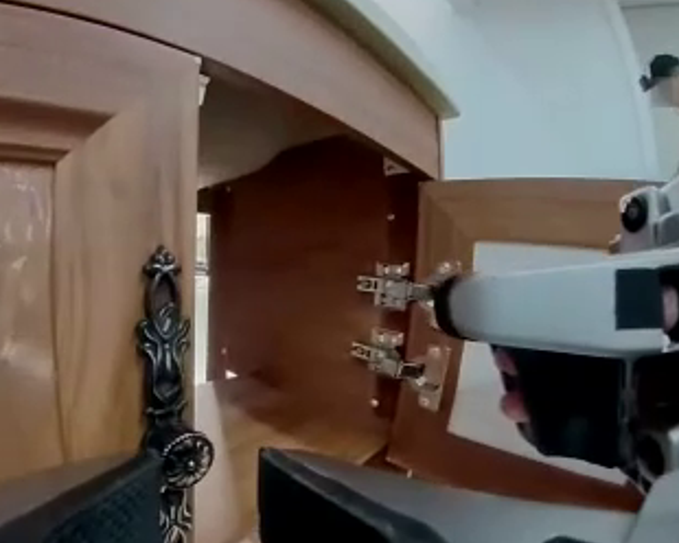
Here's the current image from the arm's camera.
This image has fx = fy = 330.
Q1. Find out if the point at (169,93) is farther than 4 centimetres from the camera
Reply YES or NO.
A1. YES

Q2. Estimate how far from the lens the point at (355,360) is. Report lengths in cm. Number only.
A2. 39.6

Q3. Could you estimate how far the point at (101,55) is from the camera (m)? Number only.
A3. 0.080

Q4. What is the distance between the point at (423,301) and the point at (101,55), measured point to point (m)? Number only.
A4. 0.312

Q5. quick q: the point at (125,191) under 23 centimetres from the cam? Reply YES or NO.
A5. YES

